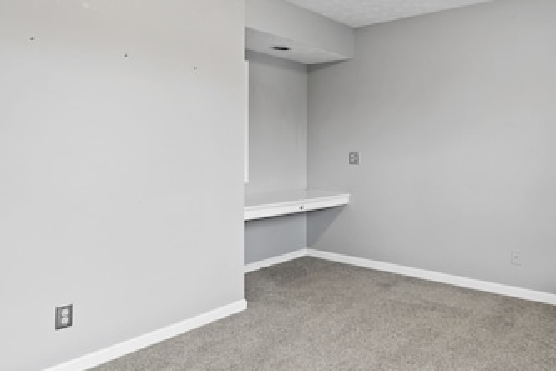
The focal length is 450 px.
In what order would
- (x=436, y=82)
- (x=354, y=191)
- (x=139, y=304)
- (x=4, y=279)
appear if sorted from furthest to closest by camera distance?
(x=354, y=191), (x=436, y=82), (x=139, y=304), (x=4, y=279)

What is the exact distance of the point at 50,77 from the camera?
2.51 metres

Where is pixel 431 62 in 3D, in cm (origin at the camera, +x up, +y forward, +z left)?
(112, 390, -141)

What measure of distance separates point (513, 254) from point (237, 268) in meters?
2.19

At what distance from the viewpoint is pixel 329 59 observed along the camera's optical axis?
454 cm

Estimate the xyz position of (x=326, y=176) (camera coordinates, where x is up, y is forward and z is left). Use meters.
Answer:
(0.11, 4.84, -0.55)

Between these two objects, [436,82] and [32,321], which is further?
[436,82]

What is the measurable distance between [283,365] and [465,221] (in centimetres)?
208

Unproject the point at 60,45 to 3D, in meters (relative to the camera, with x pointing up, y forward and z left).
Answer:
(0.74, 2.53, 1.10)

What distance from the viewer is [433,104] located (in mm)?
3921

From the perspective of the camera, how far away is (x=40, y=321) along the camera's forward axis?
258 cm

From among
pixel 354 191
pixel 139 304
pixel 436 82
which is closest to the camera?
pixel 139 304

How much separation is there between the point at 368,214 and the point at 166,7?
265cm

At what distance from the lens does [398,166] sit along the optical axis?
4.22 metres

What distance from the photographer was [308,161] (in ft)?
16.4

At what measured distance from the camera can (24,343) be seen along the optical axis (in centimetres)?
253

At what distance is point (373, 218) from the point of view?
446cm

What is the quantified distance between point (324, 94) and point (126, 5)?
8.11 feet

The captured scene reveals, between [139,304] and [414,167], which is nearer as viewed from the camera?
[139,304]

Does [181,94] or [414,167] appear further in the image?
[414,167]

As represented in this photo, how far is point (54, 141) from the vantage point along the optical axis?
2.54m

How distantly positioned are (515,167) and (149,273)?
2.80 meters

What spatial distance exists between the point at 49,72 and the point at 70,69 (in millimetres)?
108
